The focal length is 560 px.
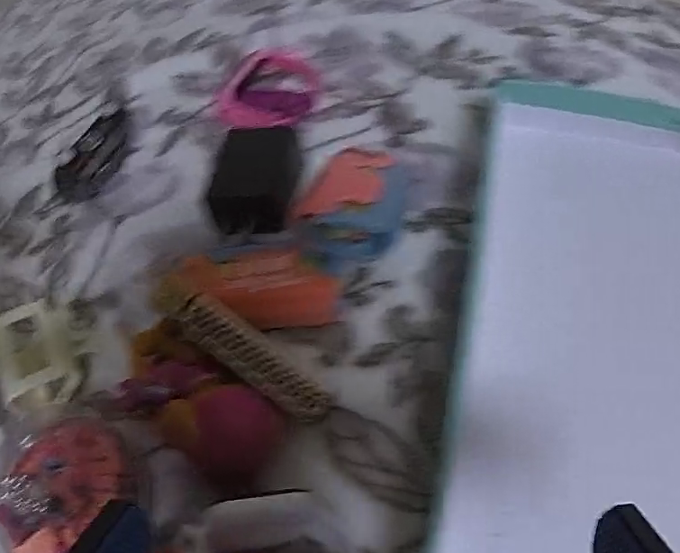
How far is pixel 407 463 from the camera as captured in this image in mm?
199

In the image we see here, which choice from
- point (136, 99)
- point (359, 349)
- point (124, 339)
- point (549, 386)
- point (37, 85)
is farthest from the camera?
point (37, 85)

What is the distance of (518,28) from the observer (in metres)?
0.36

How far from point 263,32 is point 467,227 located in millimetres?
245

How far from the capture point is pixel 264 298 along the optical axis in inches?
9.01

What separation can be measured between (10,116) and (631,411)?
0.50 meters

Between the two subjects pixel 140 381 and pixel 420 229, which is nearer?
pixel 140 381

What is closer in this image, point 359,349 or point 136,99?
point 359,349

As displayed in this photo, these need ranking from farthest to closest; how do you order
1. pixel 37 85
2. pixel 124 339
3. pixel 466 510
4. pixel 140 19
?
pixel 140 19
pixel 37 85
pixel 124 339
pixel 466 510

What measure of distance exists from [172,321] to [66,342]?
0.217 feet

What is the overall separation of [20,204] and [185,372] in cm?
21.7

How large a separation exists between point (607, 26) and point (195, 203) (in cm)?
32.8

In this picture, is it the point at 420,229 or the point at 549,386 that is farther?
the point at 420,229

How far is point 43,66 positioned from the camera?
46.1 cm

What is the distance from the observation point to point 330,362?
0.23 meters

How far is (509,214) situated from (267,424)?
15.2 centimetres

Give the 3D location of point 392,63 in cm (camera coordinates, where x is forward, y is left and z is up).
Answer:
(35.2, -3.3, 14.3)

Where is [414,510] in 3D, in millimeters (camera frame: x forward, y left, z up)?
(188, -27, -85)

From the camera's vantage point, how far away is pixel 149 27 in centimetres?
45.5

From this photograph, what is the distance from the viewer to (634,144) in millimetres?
276

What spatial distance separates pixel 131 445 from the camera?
20.0 centimetres

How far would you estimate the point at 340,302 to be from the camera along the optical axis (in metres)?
0.25

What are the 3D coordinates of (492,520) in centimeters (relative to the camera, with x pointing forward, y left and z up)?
(17.8, -5.4, -8.6)
